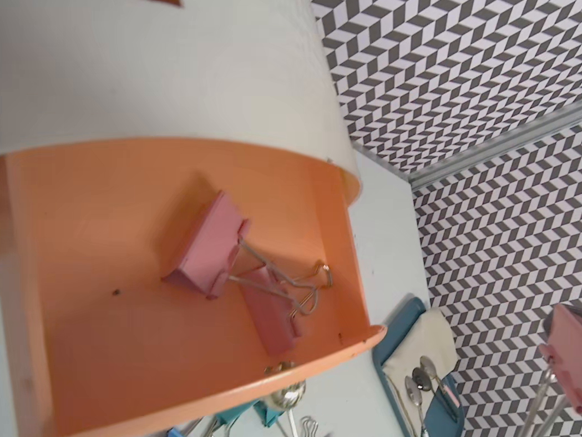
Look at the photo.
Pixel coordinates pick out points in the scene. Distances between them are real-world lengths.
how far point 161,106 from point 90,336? 9.5 centimetres
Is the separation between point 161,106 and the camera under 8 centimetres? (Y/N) N
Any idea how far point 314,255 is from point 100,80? 17.7 centimetres
